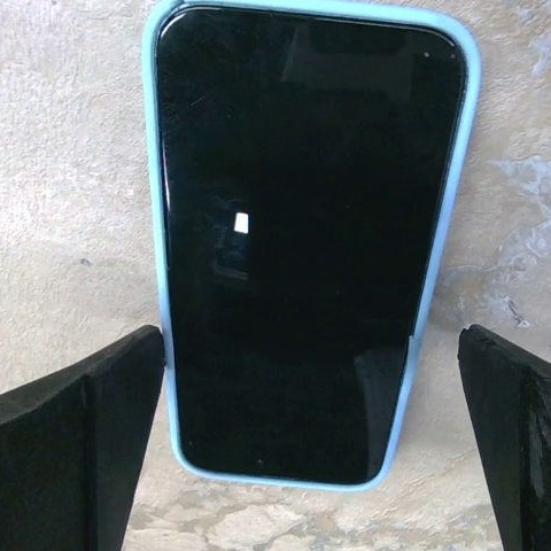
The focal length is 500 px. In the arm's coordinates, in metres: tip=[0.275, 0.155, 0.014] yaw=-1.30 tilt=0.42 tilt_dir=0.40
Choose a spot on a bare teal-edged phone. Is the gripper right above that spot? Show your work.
Bare teal-edged phone: pixel (312, 94)
Spot straight below the gripper: (311, 334)
Error right in the image ≈ 0.002 m
Error up in the image ≈ 0.069 m
Image right, in the arm's axes = (cos(yaw), sin(yaw)) = (cos(-1.30), sin(-1.30)) = (0.267, -0.964)
Image up, in the arm's axes = (-sin(yaw), cos(yaw)) = (0.964, 0.267)
Move = error right × image right + error up × image up = 0.002 × (0.267, -0.964) + 0.069 × (0.964, 0.267) = (0.067, 0.016) m
New position = tip + move = (0.275, 0.155) + (0.067, 0.016) = (0.342, 0.171) m
Length of the move = √(0.067² + 0.016²) = 0.069 m
Lined up (within 0.02 m)? 0.069 ≥ 0.02, so no
